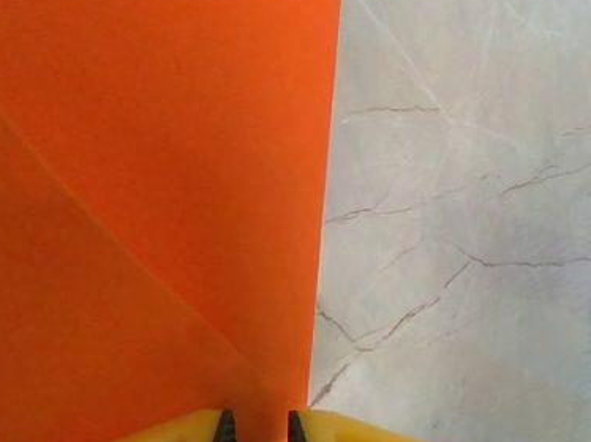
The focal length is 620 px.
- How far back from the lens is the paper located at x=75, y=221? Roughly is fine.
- 3 inches
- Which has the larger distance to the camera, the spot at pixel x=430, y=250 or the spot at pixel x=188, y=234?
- the spot at pixel x=430, y=250
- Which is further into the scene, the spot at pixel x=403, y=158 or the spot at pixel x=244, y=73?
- the spot at pixel x=403, y=158
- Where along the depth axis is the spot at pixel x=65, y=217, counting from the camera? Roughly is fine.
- 3 inches
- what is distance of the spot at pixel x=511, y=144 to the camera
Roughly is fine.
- 5 inches
